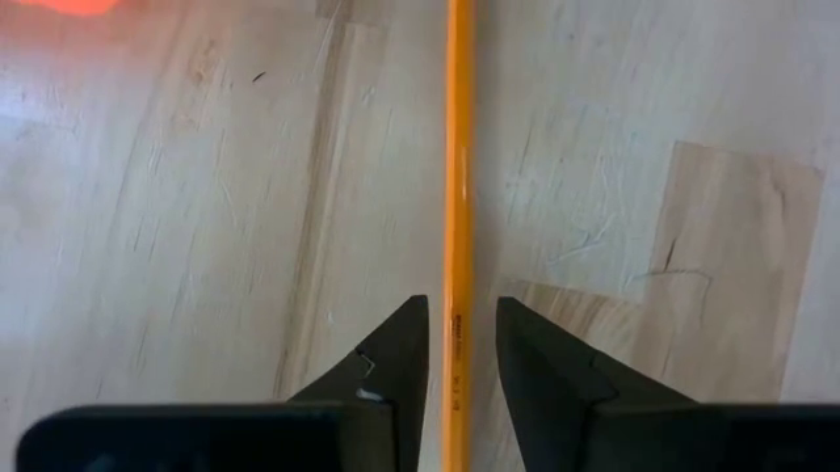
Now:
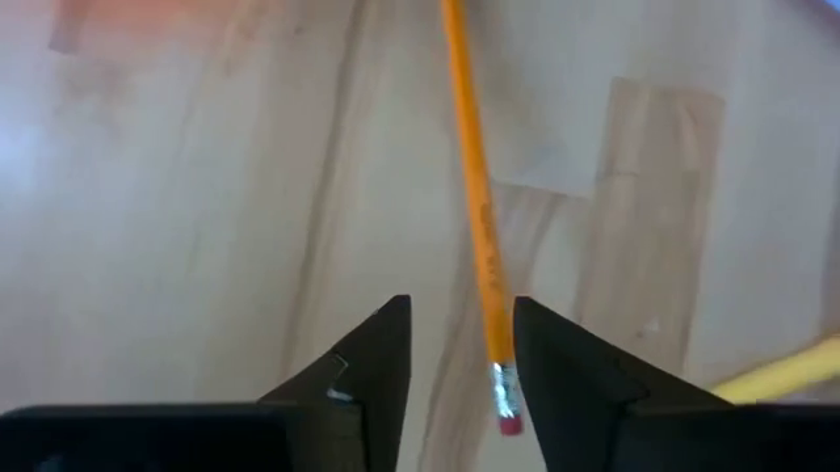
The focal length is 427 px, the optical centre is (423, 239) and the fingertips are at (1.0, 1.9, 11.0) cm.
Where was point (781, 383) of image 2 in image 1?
out of view
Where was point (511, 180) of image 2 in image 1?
[536, 278]
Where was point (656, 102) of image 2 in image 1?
[734, 172]
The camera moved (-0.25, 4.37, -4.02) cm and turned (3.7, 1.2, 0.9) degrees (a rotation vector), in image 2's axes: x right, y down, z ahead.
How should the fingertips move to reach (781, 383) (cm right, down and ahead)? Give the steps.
Same point in image 1: out of view, so can't triangulate
Depth ≈ 15.8 cm
Right of the camera ≈ 13.5 cm
Down from the camera ≈ 5.4 cm
From the fingertips = (right, down, depth) - fingertips = (13.5, 5.4, 15.8) - (1.0, 1.9, 11.0) = (12.5, 3.5, 4.8) cm
Between the fingers? no
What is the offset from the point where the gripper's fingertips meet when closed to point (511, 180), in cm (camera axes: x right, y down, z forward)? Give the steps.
Same point in image 1: (536, 278)
Lens distortion: small
Corrected for the turn = (536, 278) rotated by (-3.7, -1.2, -0.9) degrees = (528, 304)
Disparity in y = 304 - 180 = 124 px
Pixels from centre = 304 - 239 = 65 px
Depth = (focal length · move down - pixels from centre · move ahead) / disparity = (427 · 4.37 - 65 · (-4.02)) / 124 = (1865.99 - (-261.3)) / 124 = 2127.29 / 124 = 17.2 cm
Right of the camera = (x - centre x) · depth / focal length = (511 - 423) · 17.2 / 427 = 3.5 cm
Down from the camera = (y - centre y) · depth / focal length = (180 - 239) · 17.2 / 427 = -2.4 cm
From the fingertips = (right, down, depth) - fingertips = (3.5, -2.4, 17.2) - (1.0, 1.9, 11.0) = (2.5, -4.3, 6.2) cm
Between the fingers? no
